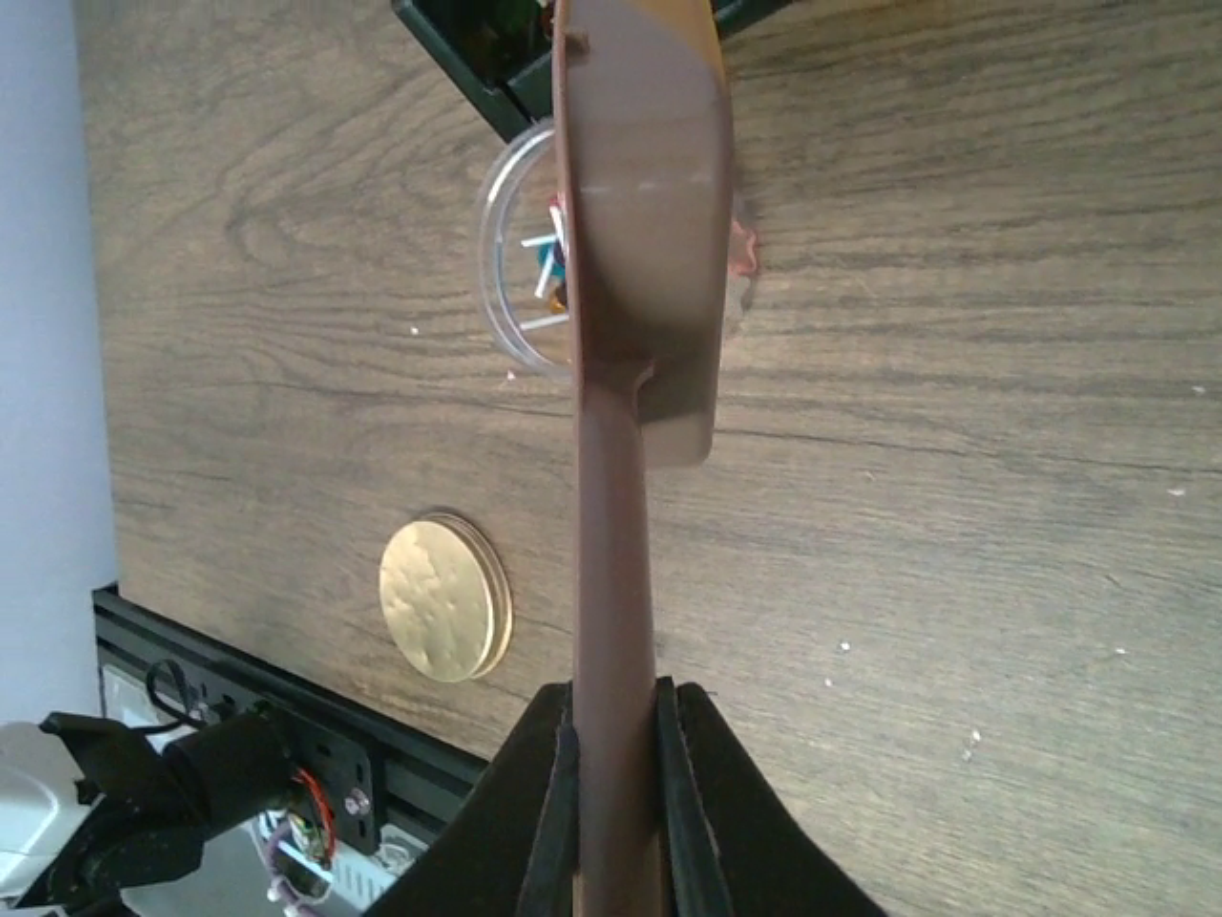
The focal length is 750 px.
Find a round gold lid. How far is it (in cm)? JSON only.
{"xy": [443, 583], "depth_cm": 36.6}
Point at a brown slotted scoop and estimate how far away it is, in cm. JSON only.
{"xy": [638, 81], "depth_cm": 9.6}
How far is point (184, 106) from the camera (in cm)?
48.0
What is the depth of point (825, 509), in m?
0.261
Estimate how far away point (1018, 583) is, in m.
0.228
